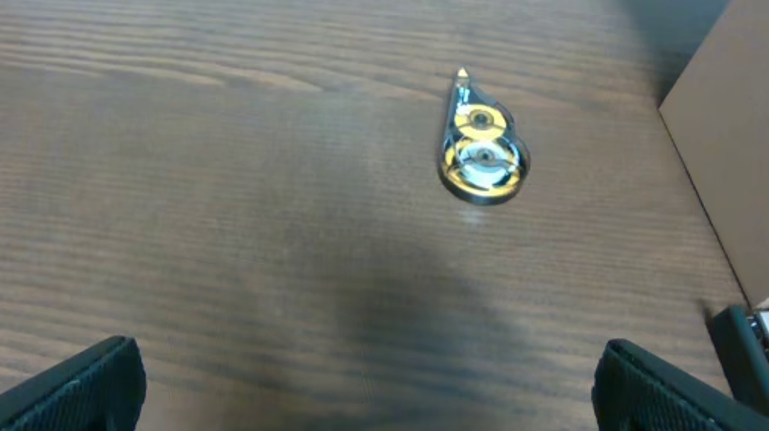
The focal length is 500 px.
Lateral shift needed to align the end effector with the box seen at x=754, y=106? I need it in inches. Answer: 7.0 inches to the right
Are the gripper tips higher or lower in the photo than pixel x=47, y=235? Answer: lower
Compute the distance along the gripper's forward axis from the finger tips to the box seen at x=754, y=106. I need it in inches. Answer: approximately 5.8 inches
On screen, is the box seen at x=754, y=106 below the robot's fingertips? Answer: no
